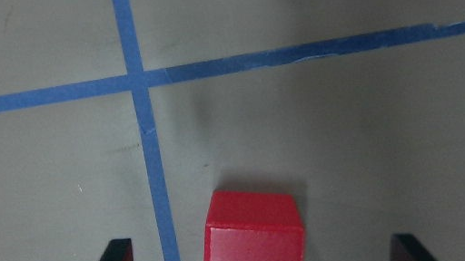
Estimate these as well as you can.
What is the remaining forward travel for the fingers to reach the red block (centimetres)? 4.6 cm more.
